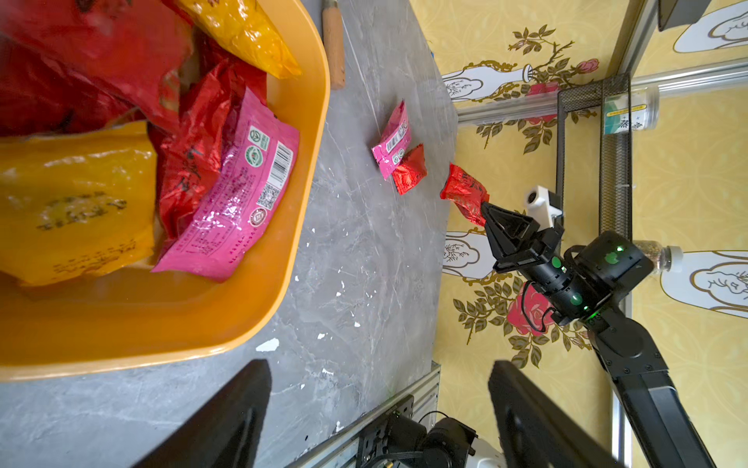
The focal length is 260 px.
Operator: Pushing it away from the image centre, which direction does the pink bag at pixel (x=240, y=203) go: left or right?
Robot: left
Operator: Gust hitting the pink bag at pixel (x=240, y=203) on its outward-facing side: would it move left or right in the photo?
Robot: right
